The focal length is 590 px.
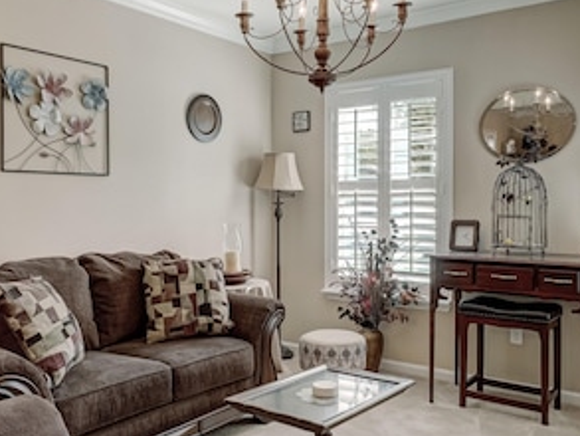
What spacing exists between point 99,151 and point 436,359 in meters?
2.72

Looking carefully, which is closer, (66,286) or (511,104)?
(66,286)

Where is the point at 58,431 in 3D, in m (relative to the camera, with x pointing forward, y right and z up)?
(1.75, -0.70, -0.64)

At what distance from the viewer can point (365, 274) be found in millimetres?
4390

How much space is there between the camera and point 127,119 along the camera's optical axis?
3865mm

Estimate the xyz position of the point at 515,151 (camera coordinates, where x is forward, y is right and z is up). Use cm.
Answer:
(389, 147, 43)

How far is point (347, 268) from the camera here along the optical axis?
468 cm

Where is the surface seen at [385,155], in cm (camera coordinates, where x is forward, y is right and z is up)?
(450, 72, 47)

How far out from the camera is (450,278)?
373 centimetres

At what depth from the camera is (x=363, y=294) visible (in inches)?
170

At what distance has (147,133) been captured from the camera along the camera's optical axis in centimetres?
401

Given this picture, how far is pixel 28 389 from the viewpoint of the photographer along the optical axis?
2285 millimetres

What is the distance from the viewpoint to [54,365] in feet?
8.26

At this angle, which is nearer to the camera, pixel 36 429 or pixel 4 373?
pixel 36 429

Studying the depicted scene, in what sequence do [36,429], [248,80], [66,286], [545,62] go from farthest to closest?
[248,80]
[545,62]
[66,286]
[36,429]

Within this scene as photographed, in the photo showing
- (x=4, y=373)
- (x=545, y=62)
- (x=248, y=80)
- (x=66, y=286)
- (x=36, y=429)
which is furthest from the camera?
(x=248, y=80)

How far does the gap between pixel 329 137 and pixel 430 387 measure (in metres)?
2.07

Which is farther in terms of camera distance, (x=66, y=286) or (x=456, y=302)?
(x=456, y=302)

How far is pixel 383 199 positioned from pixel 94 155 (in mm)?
2120

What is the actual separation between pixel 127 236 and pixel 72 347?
51.5 inches

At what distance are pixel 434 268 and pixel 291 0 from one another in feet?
6.54

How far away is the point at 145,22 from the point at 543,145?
275 cm

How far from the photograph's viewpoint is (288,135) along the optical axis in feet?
16.4
